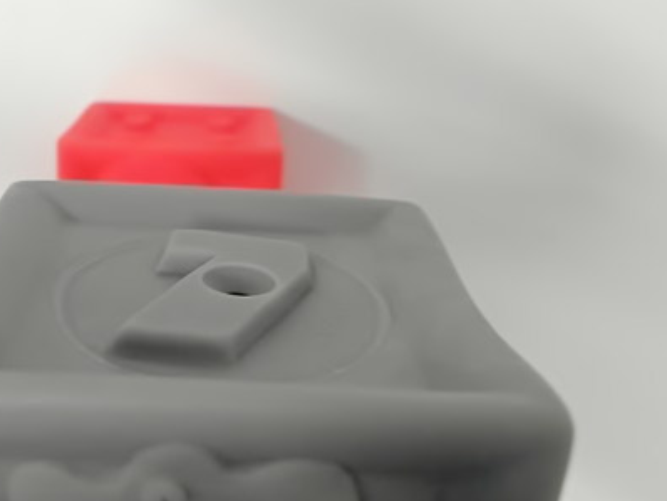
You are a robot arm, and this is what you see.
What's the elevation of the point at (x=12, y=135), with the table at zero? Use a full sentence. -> Measured up from the table, the point at (x=12, y=135) is at 0.0 centimetres.
